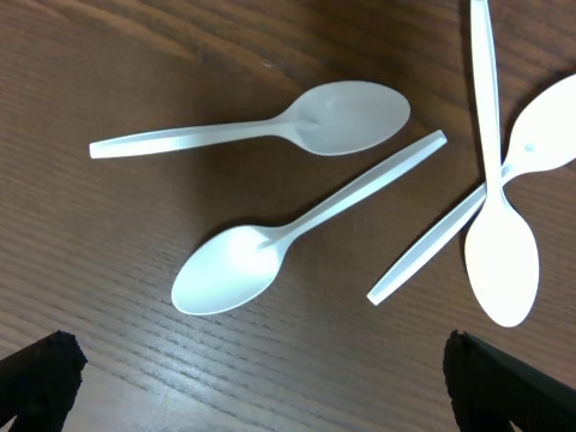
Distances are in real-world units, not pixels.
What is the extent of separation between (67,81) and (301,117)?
129 millimetres

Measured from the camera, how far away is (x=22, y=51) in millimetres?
200

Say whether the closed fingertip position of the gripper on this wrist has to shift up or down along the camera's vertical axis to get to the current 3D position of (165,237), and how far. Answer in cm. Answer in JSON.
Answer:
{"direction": "up", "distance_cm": 2.2}

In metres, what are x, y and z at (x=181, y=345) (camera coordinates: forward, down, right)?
(0.209, 0.071, -0.059)

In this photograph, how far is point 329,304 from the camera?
216 millimetres

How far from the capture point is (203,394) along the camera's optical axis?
211 millimetres

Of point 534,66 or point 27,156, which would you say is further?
point 534,66

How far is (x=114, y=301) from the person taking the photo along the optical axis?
206mm

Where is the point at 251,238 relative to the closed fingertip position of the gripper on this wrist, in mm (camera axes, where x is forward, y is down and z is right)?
(108, -22, -11)

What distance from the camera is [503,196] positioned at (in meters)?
0.216

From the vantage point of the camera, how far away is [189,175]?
20.9 cm

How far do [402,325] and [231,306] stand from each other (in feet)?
0.312

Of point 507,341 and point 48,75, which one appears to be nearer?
point 48,75

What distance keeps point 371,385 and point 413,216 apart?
0.315 ft

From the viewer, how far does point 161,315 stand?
8.20 inches

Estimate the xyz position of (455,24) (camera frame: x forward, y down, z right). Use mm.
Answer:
(219, -105, 91)

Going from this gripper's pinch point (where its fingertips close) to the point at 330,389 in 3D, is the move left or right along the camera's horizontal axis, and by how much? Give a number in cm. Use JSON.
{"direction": "right", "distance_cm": 3.1}

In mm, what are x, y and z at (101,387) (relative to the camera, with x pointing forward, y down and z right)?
(206, 94, -103)

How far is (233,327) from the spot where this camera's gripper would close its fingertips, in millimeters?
122

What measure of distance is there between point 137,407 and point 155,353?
3.2 cm

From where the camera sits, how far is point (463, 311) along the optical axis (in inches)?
8.73

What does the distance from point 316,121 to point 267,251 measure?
0.073m

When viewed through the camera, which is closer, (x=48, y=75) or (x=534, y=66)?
(x=48, y=75)

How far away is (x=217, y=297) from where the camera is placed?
0.199m

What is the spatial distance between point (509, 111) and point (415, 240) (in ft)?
0.289
